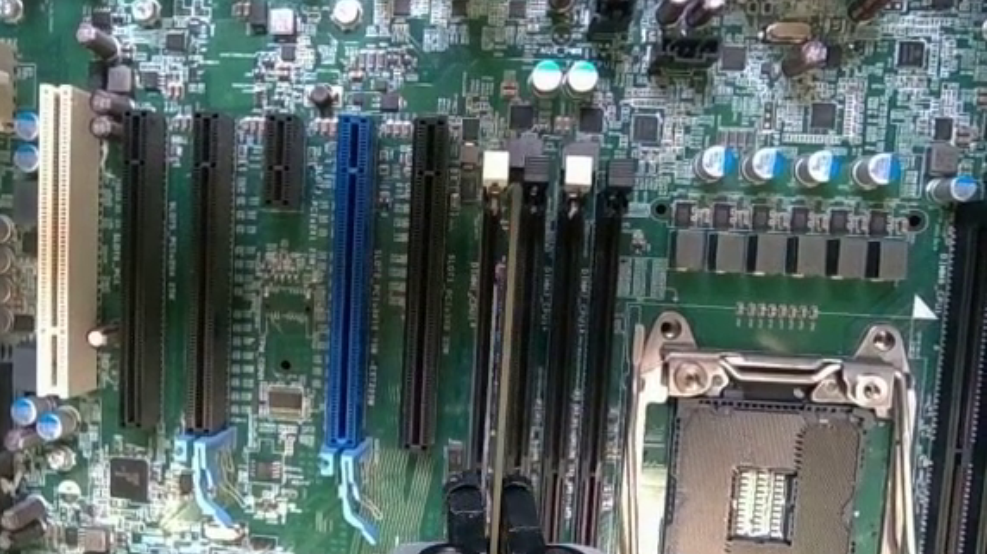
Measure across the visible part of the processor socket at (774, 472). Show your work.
True span ≈ 7.5 cm
Endpoints: (623, 464), (912, 481)
Span in the image = √((912 - 623)² + (481 - 464)²) = 289 px
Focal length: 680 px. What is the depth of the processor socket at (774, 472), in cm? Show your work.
Depth = focal length × true span / span in the image = 680 × 7.5 / 289 = 17.6 cm
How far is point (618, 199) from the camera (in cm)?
17.2
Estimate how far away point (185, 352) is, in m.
0.197
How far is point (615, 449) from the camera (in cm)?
18.7
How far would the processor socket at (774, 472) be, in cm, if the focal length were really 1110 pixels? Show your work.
Depth = focal length × true span / span in the image = 1110 × 7.5 / 289 = 28.8 cm
